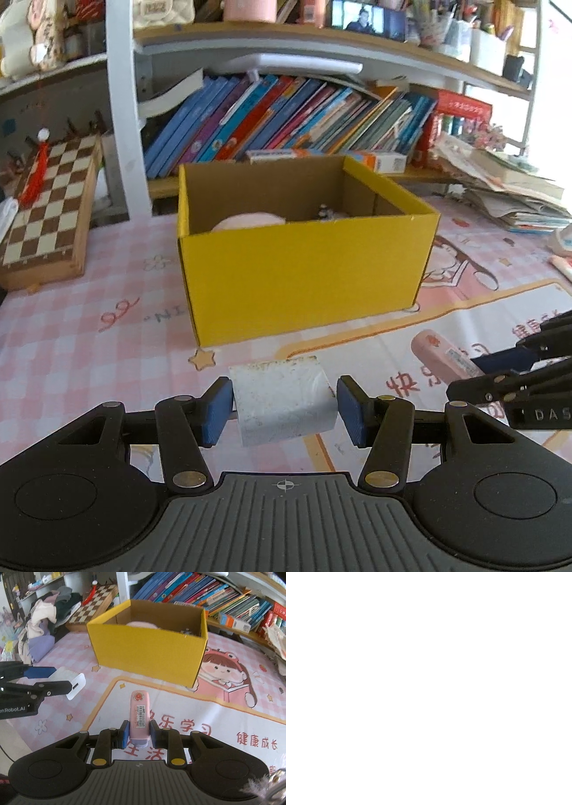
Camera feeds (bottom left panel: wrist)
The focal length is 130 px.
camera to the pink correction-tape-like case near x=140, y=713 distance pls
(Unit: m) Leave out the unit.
0.151
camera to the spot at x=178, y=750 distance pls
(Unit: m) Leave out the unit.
0.067
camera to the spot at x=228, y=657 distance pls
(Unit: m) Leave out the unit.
0.334
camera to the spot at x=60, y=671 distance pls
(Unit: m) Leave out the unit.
0.188
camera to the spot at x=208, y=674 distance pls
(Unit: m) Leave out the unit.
0.290
